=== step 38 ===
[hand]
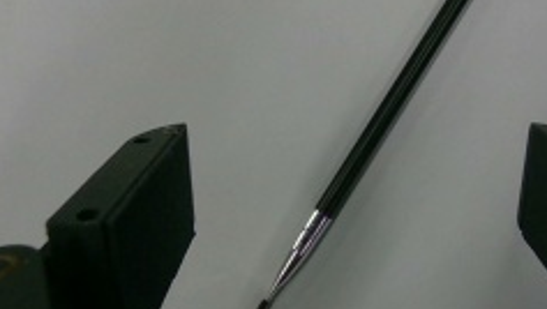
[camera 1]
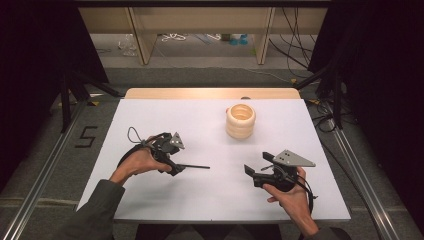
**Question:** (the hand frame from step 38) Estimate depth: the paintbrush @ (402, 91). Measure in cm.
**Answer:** 14.9 cm

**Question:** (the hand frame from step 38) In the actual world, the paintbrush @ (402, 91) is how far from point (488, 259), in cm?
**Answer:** 5.5 cm

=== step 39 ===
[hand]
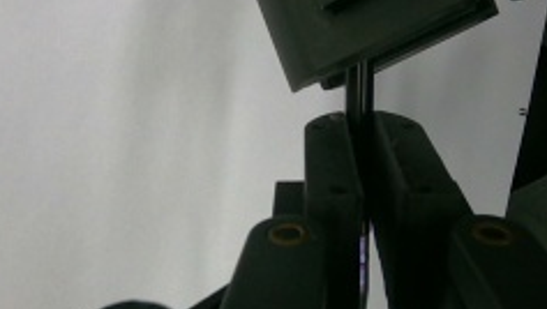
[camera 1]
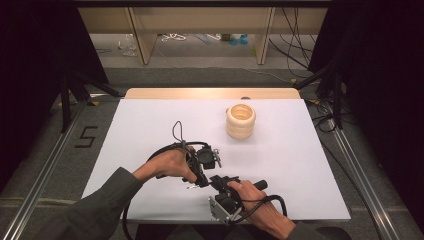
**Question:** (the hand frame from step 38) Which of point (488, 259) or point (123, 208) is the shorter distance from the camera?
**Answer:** point (123, 208)

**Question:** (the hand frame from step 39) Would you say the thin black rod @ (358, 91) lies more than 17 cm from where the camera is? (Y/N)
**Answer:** N

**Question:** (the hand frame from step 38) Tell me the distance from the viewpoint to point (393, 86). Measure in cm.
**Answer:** 15.0 cm

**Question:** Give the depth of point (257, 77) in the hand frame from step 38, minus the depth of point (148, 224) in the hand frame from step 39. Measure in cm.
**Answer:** -2.6 cm

